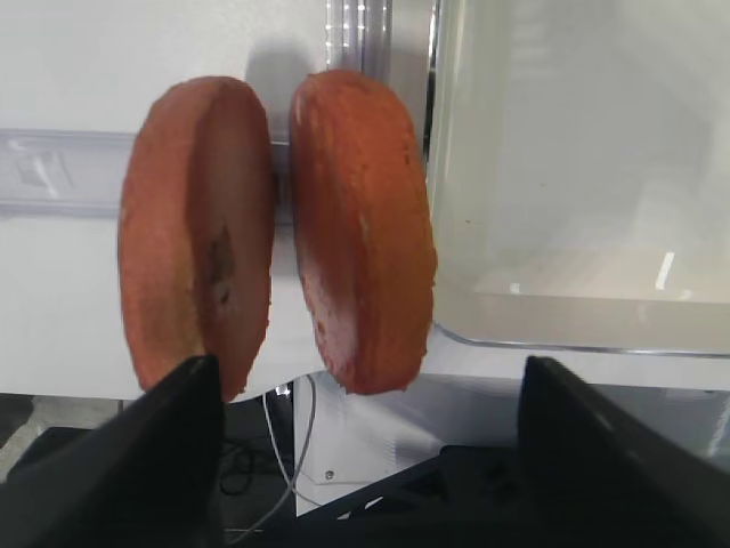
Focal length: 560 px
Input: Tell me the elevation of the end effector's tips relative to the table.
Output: Approximately 108 mm.
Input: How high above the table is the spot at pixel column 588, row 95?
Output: Approximately 0 mm.
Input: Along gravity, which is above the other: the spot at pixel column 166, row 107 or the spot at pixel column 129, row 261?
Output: The spot at pixel column 129, row 261.
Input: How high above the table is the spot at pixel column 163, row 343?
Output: Approximately 101 mm.
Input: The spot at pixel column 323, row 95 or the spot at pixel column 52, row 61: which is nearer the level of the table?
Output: The spot at pixel column 52, row 61.
